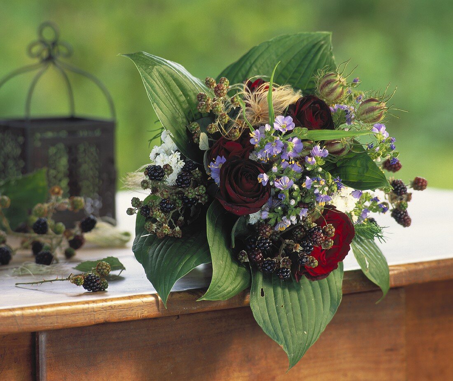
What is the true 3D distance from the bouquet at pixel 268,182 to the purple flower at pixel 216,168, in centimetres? Approximately 5.0 centimetres
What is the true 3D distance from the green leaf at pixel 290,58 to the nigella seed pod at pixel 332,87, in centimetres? Approximately 10.8 centimetres
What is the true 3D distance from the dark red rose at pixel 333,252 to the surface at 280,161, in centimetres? Approximately 10.6 centimetres
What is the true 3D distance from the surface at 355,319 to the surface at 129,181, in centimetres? Approximately 28.8 centimetres
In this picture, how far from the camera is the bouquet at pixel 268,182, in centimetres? Approximately 79.5 centimetres
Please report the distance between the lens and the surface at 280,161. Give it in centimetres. Approximately 78.9 centimetres
